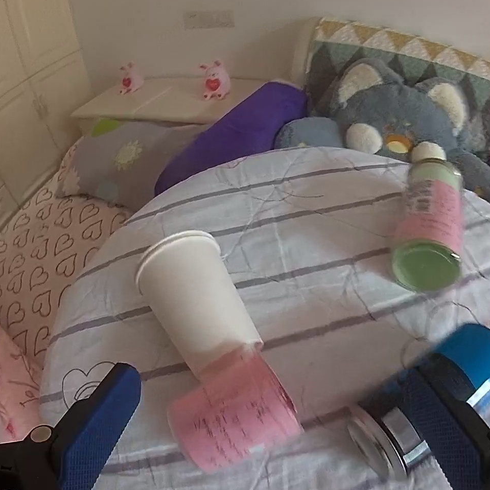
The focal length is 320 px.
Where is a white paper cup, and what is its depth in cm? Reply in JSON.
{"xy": [183, 279], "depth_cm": 20.5}
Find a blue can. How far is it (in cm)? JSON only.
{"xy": [470, 362], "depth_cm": 16.1}
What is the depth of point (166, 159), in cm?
87.0
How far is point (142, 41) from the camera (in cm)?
109.8
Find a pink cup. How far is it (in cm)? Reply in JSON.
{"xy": [243, 413], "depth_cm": 15.4}
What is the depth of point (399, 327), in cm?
24.2
